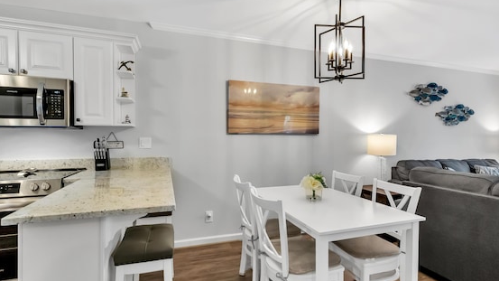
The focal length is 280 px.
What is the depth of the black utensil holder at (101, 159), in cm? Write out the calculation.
Endpoints: (101, 148), (101, 170)
Real span ~ 21.7 cm
Span in pixels = 170 - 148 = 22 px
Depth = focal length * real span / span in pixels = 280 * 21.7 / 22 = 276.2 cm
